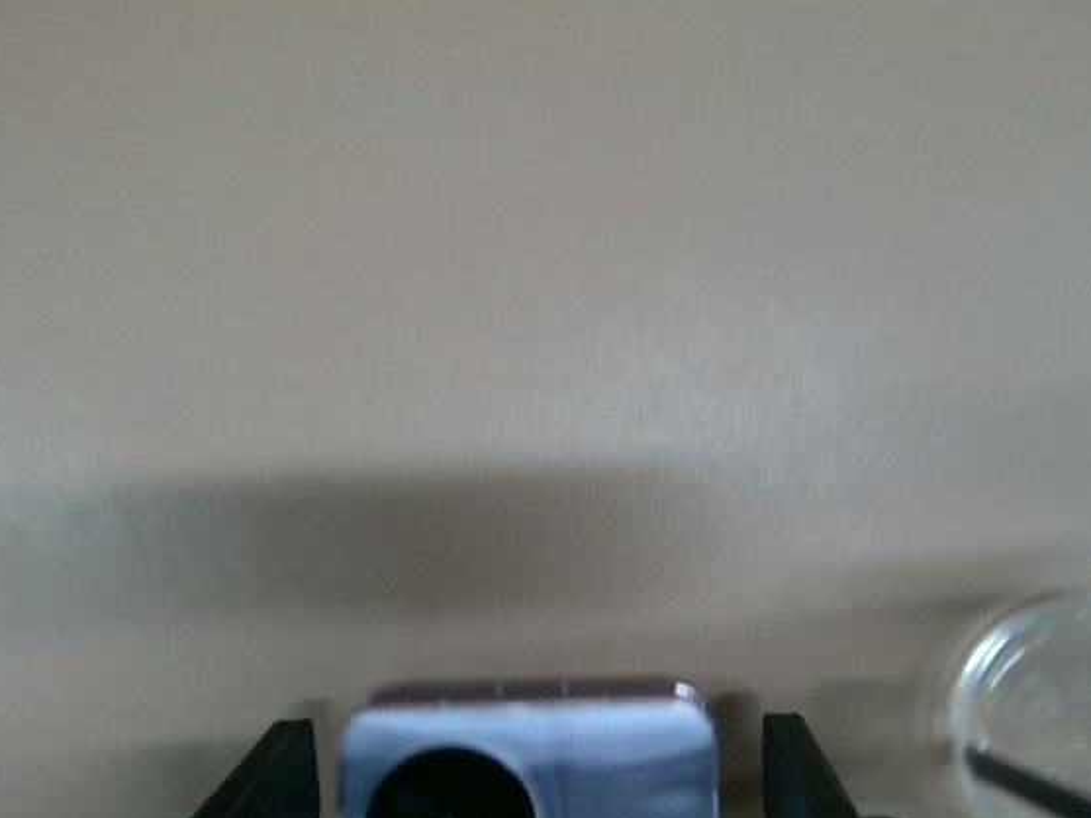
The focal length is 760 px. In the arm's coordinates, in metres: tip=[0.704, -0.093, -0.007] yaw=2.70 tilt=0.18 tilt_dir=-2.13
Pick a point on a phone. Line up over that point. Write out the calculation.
Phone: pixel (527, 805)
Where the gripper would land: (540, 730)
Gap right in the picture ≈ -0.002 m
Gap up in the picture ≈ -0.008 m
Picture right, in the arm's axes = (cos(yaw), sin(yaw)) = (cos(2.70), sin(2.70)) = (-0.904, 0.427)
Picture up, in the arm's axes = (-sin(yaw), cos(yaw)) = (-0.427, -0.904)
Move = gap right × picture right + gap up × picture up = -0.002 × (-0.904, 0.427) + (-0.008) × (-0.427, -0.904) = (0.005, 0.006) m
Goal = tip + move = (0.704, -0.093) + (0.005, 0.006) = (0.709, -0.087) m
Length of the move = √(0.005² + 0.006²) = 0.008 m
Already lined up (within 0.02 m)? 0.008 < 0.02, so yes
